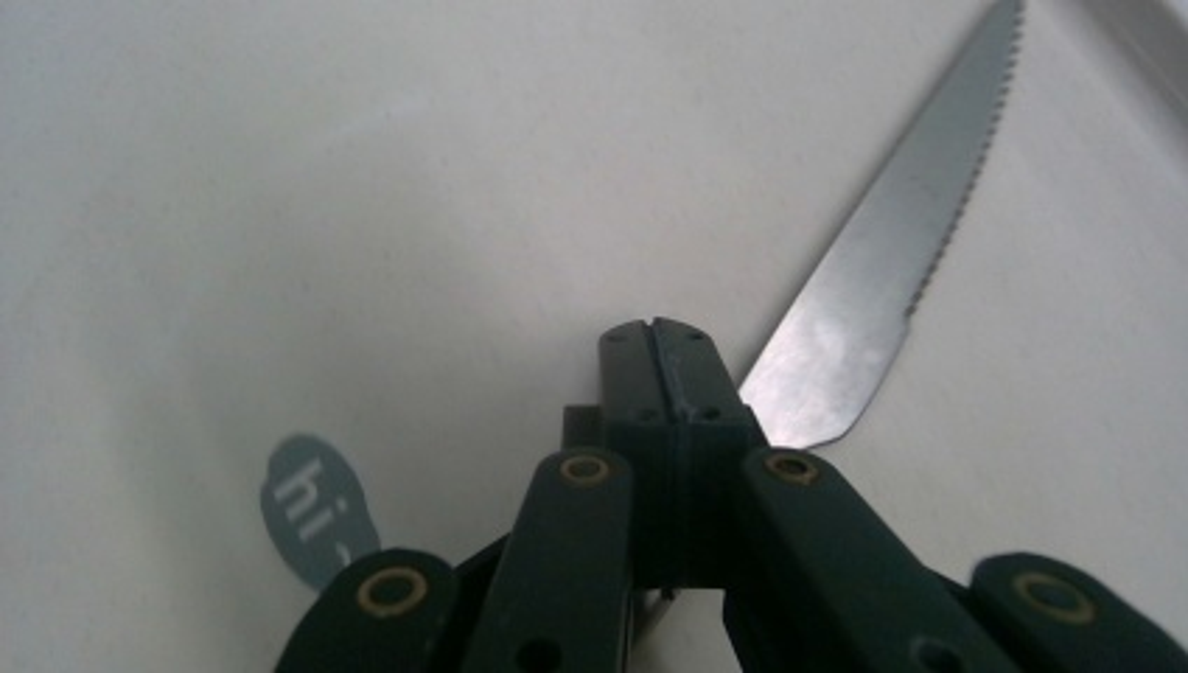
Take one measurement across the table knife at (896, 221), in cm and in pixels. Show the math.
Physical span ≈ 1.8 cm
Opposite edges: (862, 199), (942, 251)
Apparent span = √((942 - 862)² + (251 - 199)²) = 95 px
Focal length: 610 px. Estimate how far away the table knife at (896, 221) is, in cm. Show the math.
Depth = focal length · physical span / apparent span = 610 · 1.8 / 95 = 11.6 cm
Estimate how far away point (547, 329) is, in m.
0.115
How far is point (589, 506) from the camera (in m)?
0.065
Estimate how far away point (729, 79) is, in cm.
12.4
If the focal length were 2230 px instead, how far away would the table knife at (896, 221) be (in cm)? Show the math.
Depth = focal length · physical span / apparent span = 2230 · 1.8 / 95 = 42.3 cm
